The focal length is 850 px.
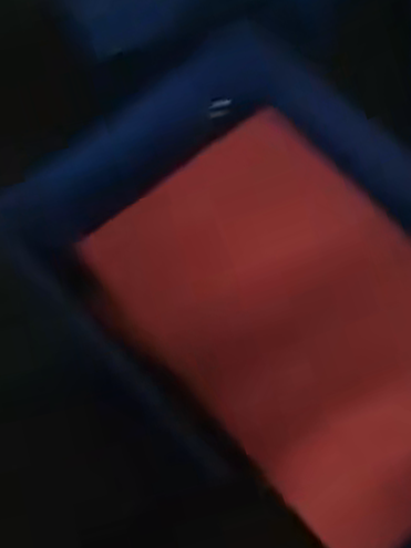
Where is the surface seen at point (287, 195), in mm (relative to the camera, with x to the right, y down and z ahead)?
(81, -78, 842)

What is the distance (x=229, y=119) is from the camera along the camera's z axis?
3.339ft

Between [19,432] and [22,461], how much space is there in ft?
0.09

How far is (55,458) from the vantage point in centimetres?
78.0

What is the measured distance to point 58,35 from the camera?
1.08 metres

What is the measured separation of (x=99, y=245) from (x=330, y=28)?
368mm

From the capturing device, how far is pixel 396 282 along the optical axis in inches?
31.97

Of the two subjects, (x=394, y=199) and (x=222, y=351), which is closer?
(x=222, y=351)

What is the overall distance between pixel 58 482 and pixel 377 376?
0.32 metres

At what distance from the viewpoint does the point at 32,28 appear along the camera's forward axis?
108.7 centimetres

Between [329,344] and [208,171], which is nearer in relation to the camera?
[329,344]

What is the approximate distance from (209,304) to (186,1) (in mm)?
406

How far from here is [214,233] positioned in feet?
2.78

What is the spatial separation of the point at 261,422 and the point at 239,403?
0.03 metres

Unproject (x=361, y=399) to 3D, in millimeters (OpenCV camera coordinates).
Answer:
(151, 121, 820)

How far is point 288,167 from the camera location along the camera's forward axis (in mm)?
860

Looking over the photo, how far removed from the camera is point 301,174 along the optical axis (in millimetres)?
853

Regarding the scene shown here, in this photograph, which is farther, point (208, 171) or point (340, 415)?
point (208, 171)

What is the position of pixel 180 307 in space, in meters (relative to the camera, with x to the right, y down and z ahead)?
(-0.025, 0.033, 0.840)

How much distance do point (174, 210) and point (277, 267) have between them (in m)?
0.13

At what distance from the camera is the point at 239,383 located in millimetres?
836
